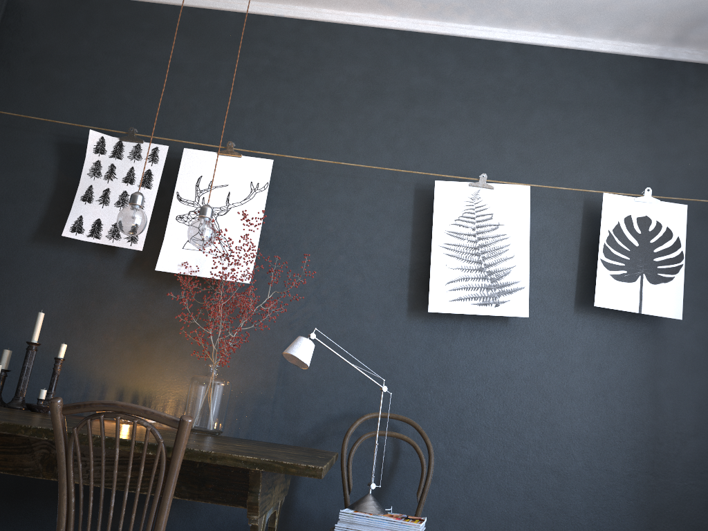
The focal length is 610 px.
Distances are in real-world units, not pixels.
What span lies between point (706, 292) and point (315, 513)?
6.97 feet

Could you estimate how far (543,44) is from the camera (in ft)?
10.8

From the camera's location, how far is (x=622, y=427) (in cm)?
281

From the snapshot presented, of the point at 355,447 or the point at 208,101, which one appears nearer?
the point at 355,447

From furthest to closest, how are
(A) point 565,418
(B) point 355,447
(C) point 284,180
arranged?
(C) point 284,180, (A) point 565,418, (B) point 355,447

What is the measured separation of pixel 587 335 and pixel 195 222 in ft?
6.13

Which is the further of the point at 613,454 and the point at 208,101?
the point at 208,101

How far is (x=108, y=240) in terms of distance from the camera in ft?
9.69

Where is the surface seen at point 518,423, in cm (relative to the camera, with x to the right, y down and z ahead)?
(75, 68, 281)

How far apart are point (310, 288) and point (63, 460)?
169 centimetres

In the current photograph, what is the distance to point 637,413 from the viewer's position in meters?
2.82

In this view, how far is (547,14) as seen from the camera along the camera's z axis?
10.3 ft

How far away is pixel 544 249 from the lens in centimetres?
302

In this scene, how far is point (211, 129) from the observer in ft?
10.5

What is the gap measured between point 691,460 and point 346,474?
5.15 feet

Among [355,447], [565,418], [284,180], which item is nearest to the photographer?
[355,447]

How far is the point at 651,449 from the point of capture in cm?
278

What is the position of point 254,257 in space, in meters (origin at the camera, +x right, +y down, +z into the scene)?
(-0.44, -0.08, 2.71)

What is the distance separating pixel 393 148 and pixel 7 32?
2.21 metres

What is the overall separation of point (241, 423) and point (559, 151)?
2.07 metres

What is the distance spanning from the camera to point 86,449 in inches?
72.4

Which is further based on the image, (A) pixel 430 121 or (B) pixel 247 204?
(A) pixel 430 121

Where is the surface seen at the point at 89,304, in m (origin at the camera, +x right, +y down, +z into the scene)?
(-1.28, 0.14, 2.97)
